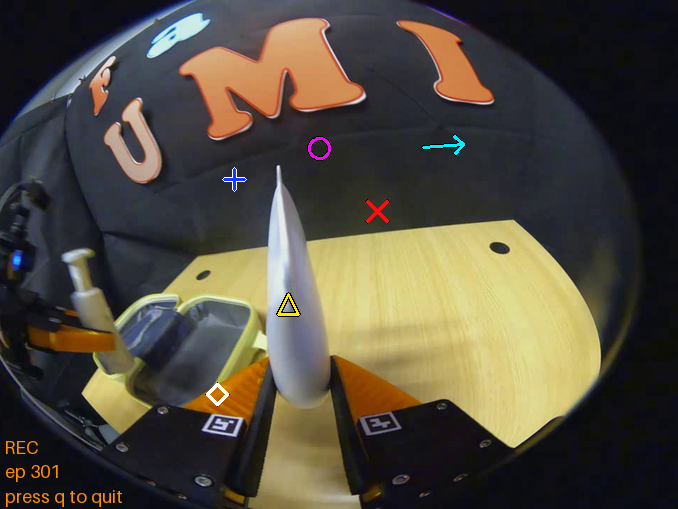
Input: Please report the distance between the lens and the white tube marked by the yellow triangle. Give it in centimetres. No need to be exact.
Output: 10 cm
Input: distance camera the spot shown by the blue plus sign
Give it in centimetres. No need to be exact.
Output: 50 cm
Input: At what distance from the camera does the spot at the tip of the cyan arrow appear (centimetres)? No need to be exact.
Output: 41 cm
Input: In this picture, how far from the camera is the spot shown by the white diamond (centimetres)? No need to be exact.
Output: 8 cm
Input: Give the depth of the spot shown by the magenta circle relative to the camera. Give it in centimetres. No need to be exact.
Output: 45 cm
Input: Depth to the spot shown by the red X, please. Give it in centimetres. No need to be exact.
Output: 57 cm
